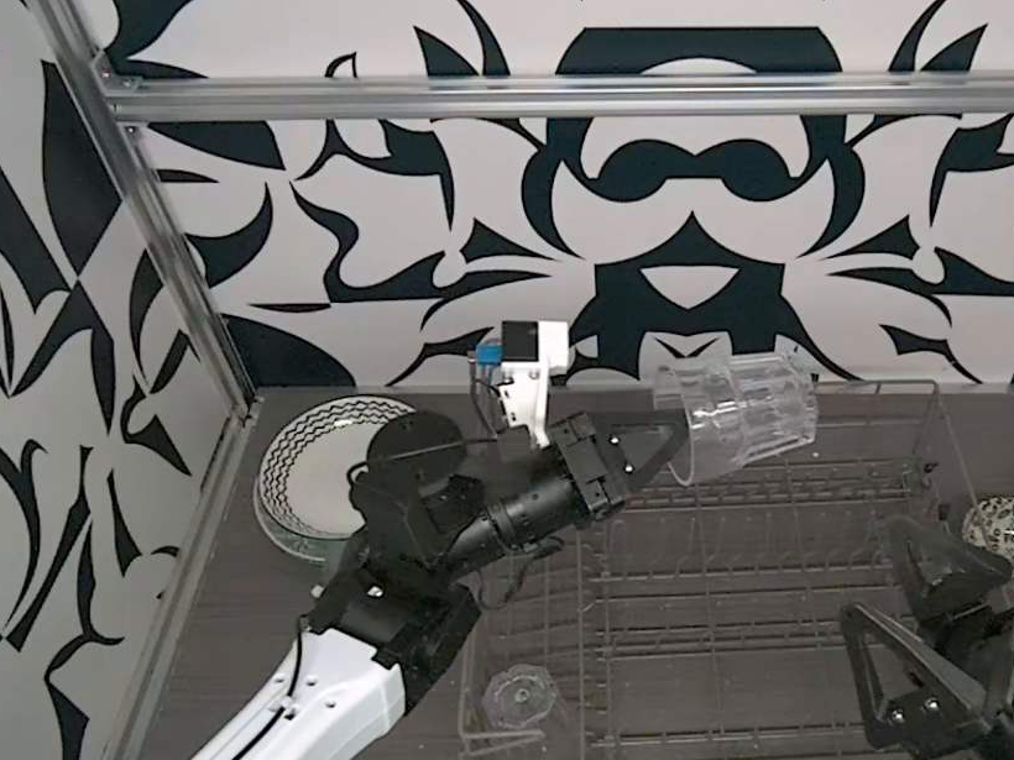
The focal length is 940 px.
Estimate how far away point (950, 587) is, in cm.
56.5
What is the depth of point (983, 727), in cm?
46.0
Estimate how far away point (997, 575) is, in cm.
54.9
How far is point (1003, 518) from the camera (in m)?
1.06
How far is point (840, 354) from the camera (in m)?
1.25
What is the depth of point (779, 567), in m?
1.00
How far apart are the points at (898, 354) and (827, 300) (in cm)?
13.3
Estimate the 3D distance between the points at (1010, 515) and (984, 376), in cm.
28.4
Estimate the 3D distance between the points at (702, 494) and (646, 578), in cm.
12.2
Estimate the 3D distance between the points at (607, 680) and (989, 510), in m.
0.47
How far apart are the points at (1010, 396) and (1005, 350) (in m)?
0.06
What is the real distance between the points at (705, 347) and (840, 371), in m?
0.19
